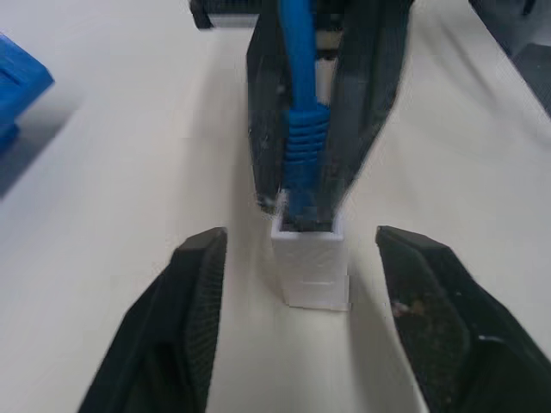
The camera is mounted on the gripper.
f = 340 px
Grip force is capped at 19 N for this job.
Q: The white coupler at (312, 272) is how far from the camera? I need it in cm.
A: Approximately 9.7 centimeters
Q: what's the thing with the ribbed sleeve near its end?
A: a blue cable
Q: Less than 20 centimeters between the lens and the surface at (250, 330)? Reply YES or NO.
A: YES
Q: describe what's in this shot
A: A dark gripper holds a blue cable at the top of a small white block on a pale surface, with two more dark fingers at the bottom and part of a blue object at the left edge.
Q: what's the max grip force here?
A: 19 N
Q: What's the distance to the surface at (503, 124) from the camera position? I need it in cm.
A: Approximately 17.5 centimeters
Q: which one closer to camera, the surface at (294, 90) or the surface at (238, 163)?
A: The surface at (294, 90)
